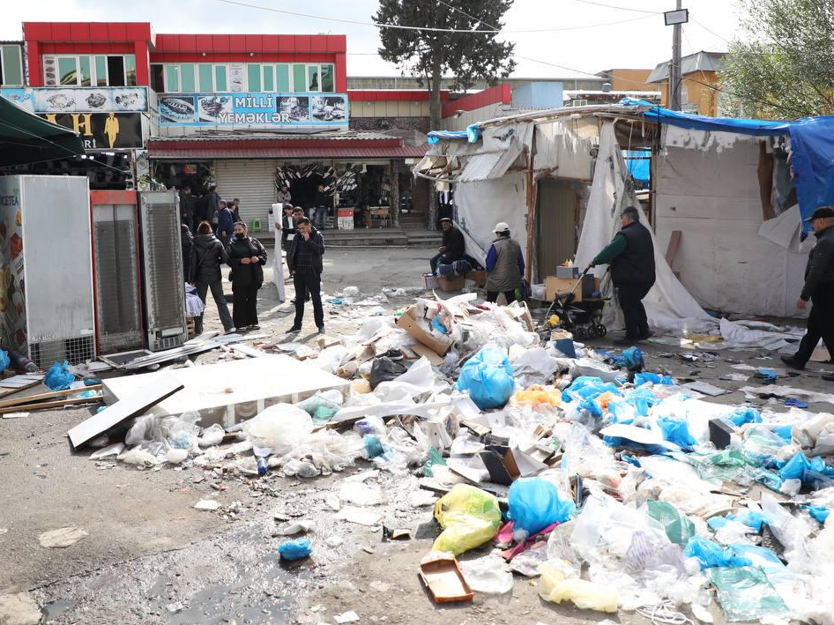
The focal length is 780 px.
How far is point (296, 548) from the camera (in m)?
4.15
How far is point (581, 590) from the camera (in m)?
3.69
